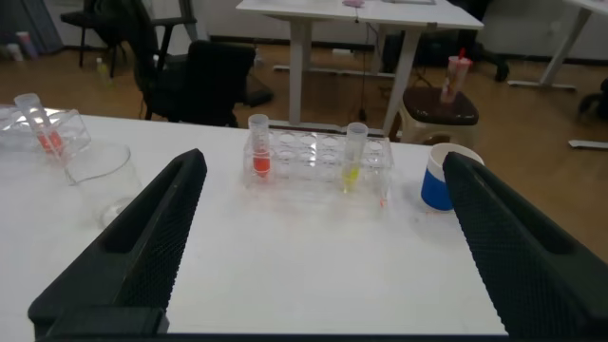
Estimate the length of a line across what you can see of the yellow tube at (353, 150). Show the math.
Real span: about 12.0 cm
Endpoints: (347, 192), (358, 122)
Apparent span = sqrt((358 - 347)^2 + (192 - 122)^2) = 71 px
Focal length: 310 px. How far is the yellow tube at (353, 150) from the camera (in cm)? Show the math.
Depth = focal length * real span / apparent span = 310 * 12.0 / 71 = 52.4 cm
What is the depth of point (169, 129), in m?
0.66
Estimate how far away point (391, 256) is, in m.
0.43
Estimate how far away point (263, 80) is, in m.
2.56
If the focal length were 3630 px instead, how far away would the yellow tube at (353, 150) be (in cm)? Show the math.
Depth = focal length * real span / apparent span = 3630 * 12.0 / 71 = 613.5 cm
